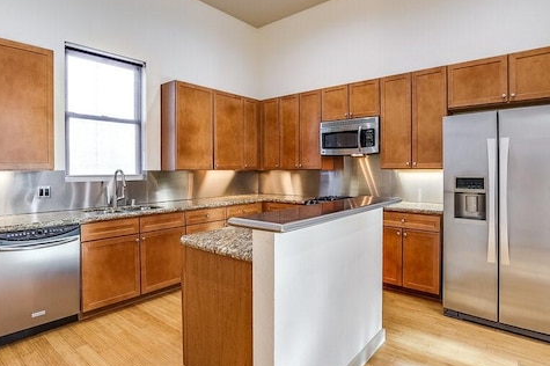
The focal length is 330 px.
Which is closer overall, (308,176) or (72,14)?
(72,14)

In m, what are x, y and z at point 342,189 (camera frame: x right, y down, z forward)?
(0.93, 0.08, 4.79)

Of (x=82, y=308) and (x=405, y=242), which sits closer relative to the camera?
(x=82, y=308)

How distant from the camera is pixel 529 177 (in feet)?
9.37

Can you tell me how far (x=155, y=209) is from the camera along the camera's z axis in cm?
361

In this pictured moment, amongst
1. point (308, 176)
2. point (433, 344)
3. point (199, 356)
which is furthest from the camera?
point (308, 176)

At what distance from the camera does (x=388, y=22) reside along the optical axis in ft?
14.3

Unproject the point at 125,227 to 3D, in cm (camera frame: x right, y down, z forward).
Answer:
(-149, 44, 323)

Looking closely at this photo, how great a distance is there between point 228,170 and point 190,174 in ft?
2.22

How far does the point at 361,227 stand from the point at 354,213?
340mm

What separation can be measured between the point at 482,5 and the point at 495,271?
111 inches

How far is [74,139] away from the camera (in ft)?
11.4

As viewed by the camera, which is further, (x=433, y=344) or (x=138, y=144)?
(x=138, y=144)

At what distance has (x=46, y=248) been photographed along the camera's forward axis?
2.67m

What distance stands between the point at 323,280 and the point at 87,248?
224 centimetres

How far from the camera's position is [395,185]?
171 inches

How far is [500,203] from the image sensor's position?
2.96 meters

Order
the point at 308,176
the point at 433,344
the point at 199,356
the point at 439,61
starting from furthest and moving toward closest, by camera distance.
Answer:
the point at 308,176 > the point at 439,61 > the point at 433,344 > the point at 199,356

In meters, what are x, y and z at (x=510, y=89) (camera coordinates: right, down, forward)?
(2.22, -0.89, 3.29)

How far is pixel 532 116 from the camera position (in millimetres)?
2817

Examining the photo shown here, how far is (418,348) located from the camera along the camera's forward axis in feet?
8.76

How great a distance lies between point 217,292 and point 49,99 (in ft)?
8.15

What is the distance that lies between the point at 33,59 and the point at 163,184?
196 cm
